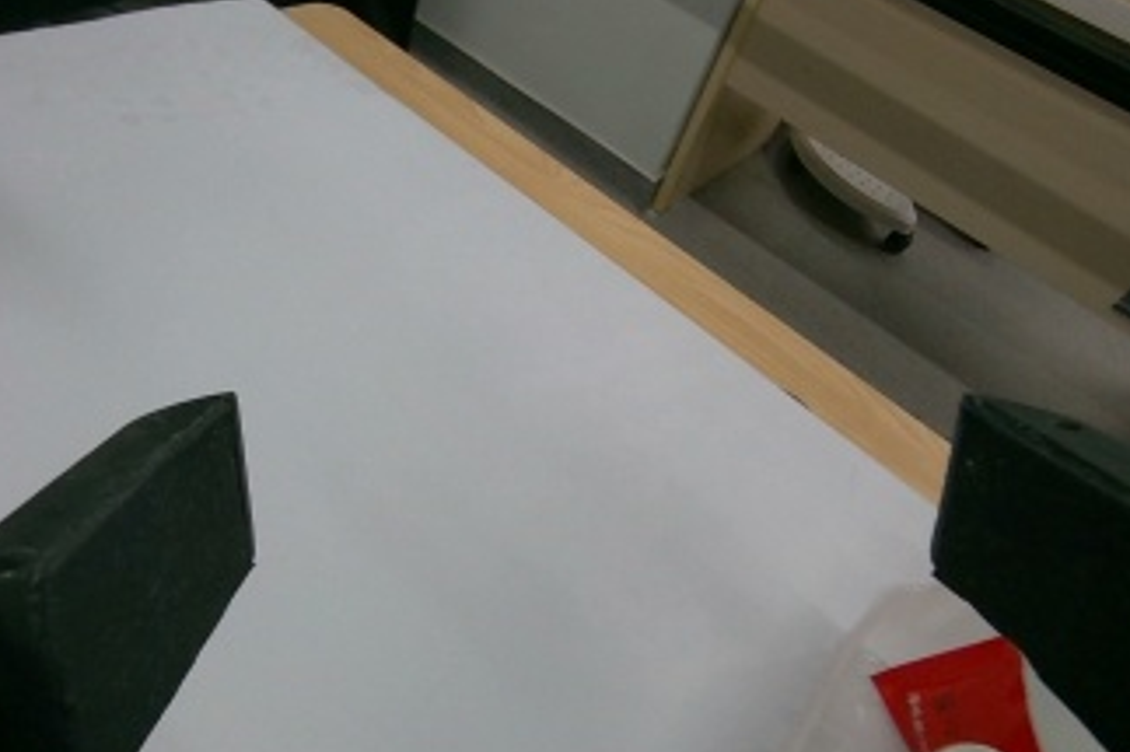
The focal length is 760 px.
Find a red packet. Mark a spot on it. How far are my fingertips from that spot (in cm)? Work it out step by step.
Where the fingertips would meet: at (587, 417), depth ~ 11.2 cm
Red packet: at (953, 694), depth ~ 31.6 cm
Ahead = object depth - fingertip depth = 31.6 - 11.2 = 20.4 cm
Right of the fingertips ~ 17.0 cm
Down from the fingertips ~ 12.8 cm
Total distance = sqrt(ahead**2 + right**2 + down**2) = sqrt(20.4**2 + 17.0**2 + 12.8**2) = 29.5 cm
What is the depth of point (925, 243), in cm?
188.9
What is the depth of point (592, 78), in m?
1.61
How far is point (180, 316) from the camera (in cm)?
39.2
